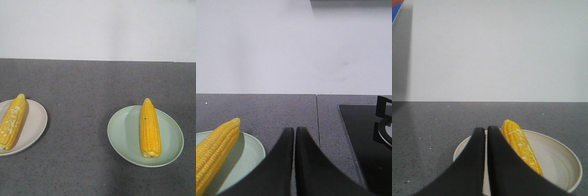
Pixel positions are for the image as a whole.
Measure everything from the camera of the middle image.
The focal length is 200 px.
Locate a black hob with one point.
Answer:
(369, 138)

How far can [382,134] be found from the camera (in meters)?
0.401

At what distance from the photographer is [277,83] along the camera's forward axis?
25.93 inches

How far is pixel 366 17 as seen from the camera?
1.803ft

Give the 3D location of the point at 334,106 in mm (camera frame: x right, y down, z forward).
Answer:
(115, 25, 568)

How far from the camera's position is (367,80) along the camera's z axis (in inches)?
24.84

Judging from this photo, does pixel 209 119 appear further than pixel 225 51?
No

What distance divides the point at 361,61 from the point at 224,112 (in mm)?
417

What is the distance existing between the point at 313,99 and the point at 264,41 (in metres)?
0.230

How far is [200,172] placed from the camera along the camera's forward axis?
25.9 centimetres

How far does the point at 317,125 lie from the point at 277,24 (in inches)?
12.26

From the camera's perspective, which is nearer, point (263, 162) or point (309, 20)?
point (263, 162)

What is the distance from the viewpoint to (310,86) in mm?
649

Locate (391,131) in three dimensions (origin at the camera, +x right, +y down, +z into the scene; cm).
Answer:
(19.5, 6.7, 40.5)

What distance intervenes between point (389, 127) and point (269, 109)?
0.302 meters

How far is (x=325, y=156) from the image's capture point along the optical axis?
88 millimetres

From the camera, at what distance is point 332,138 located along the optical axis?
16.24 inches
